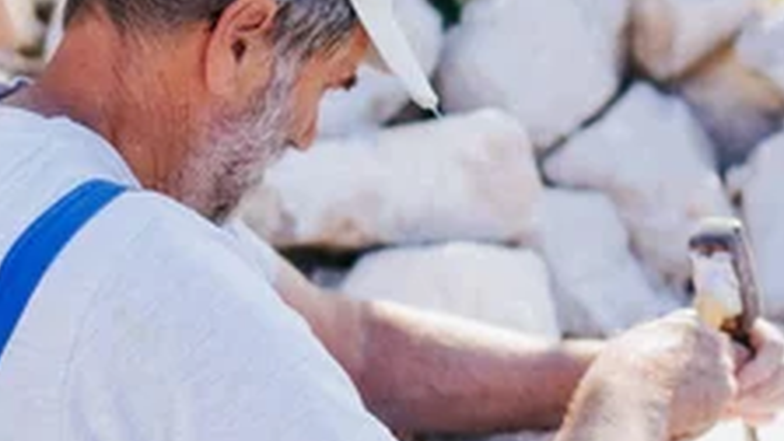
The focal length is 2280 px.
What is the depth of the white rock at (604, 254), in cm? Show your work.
Opposite edges: (558, 189), (610, 335)
Physical size ~ 31.6 cm
Apparent size = sqrt((610 - 558)**2 + (335 - 189)**2) = 155 px
Depth = focal length * physical size / apparent size = 2280 * 31.6 / 155 = 464.8 cm
